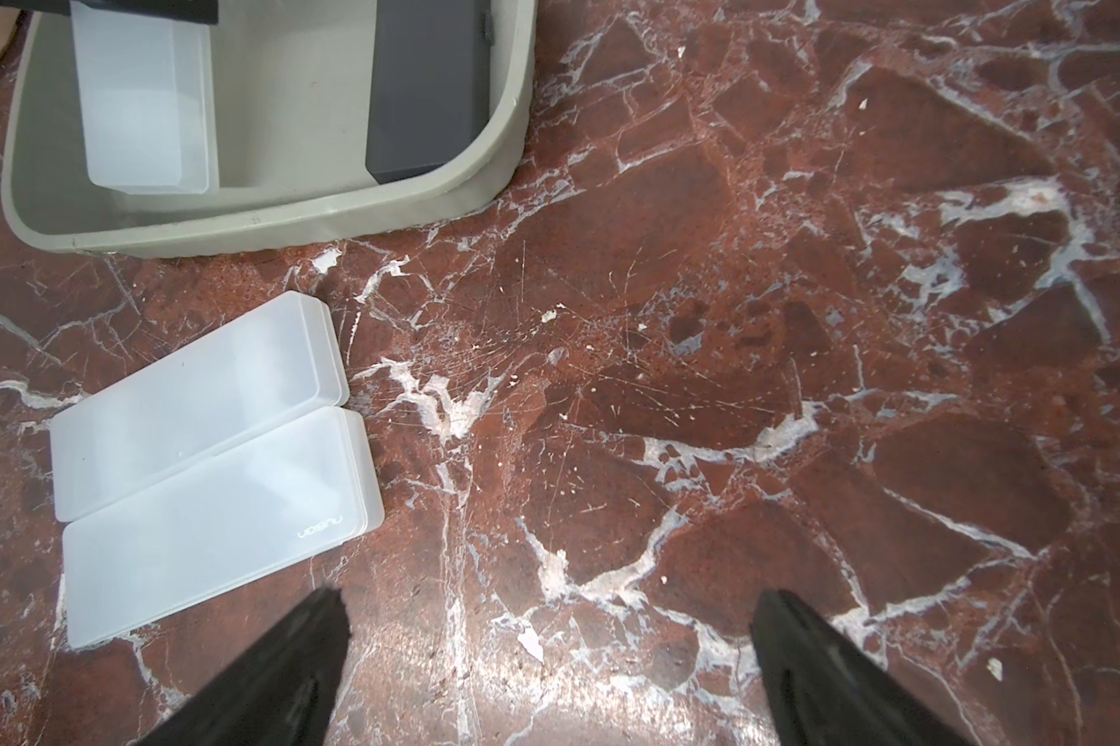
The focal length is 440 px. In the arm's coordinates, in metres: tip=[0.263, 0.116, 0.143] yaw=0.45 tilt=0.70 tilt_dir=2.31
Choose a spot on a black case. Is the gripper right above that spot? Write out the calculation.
Black case: at (430, 58)
Spot straight below the gripper: (616, 517)
Error right in the picture ≈ -0.101 m
Error up in the picture ≈ 0.243 m
Picture right, in the arm's axes = (cos(yaw), sin(yaw)) = (cos(0.45), sin(0.45)) = (0.900, 0.435)
Picture up, in the arm's axes = (-sin(yaw), cos(yaw)) = (-0.435, 0.900)
Move = error right × picture right + error up × picture up = -0.101 × (0.900, 0.435) + 0.243 × (-0.435, 0.900) = (-0.197, 0.175) m
New position = tip + move = (0.263, 0.116) + (-0.197, 0.175) = (0.066, 0.291) m
Distance to move = √((-0.197)² + 0.175²) = 0.264 m
Lined up (within 0.02 m)? 0.264 ≥ 0.02, so no
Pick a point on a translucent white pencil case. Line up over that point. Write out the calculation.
Translucent white pencil case: at (143, 112)
Spot straight below the gripper: (616, 517)
Error right in the picture ≈ -0.274 m
Error up in the picture ≈ 0.216 m
Picture right, in the arm's axes = (cos(yaw), sin(yaw)) = (cos(0.45), sin(0.45)) = (0.900, 0.435)
Picture up, in the arm's axes = (-sin(yaw), cos(yaw)) = (-0.435, 0.900)
Move = error right × picture right + error up × picture up = -0.274 × (0.900, 0.435) + 0.216 × (-0.435, 0.900) = (-0.341, 0.075) m
New position = tip + move = (0.263, 0.116) + (-0.341, 0.075) = (-0.078, 0.191) m
Distance to move = √((-0.341)² + 0.075²) = 0.349 m
Already lined up (within 0.02 m)? 0.349 ≥ 0.02, so no
